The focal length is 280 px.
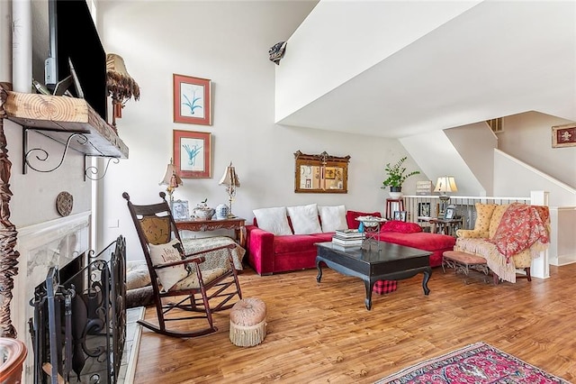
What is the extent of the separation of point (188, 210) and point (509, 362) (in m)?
3.78

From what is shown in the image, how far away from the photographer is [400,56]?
2.38 metres

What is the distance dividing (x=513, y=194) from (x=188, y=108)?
6417mm

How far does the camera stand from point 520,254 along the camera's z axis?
348 centimetres

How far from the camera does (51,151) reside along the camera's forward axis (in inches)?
54.5

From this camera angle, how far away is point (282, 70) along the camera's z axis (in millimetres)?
4496

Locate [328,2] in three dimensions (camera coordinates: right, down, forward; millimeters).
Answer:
(460, -2178, 3172)

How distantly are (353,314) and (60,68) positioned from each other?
2.71 m

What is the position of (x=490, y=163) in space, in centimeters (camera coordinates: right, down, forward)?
(429, -60, 583)

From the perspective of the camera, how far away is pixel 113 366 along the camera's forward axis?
1.45 metres

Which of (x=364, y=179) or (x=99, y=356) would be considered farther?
(x=364, y=179)

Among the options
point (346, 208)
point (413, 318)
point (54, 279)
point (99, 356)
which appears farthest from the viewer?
point (346, 208)

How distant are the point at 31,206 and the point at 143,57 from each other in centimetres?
349

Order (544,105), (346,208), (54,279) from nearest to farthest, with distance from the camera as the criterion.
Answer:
(54,279) → (544,105) → (346,208)

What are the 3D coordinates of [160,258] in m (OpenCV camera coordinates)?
(-1.04, 0.54, 2.25)

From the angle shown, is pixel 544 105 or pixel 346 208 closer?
pixel 544 105

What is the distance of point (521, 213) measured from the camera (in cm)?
360

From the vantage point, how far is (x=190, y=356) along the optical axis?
77.1 inches

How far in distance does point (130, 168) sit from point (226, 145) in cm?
139

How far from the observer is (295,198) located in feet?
16.3

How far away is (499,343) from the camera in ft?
6.94

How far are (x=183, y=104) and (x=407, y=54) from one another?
10.3 ft
